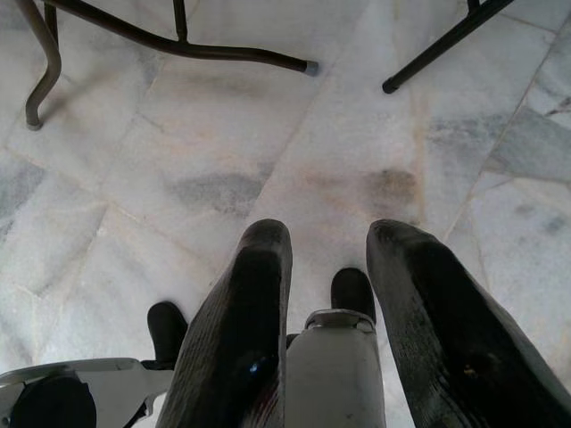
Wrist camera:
Of pixel 466,52 and pixel 52,308, the one with the larger depth is pixel 52,308.
The distance from the camera to pixel 123,210 is 73 cm.
Between pixel 83,414 and pixel 421,37, the one closer to the camera is pixel 83,414.
The distance from the camera to pixel 193,218 is 69 cm.
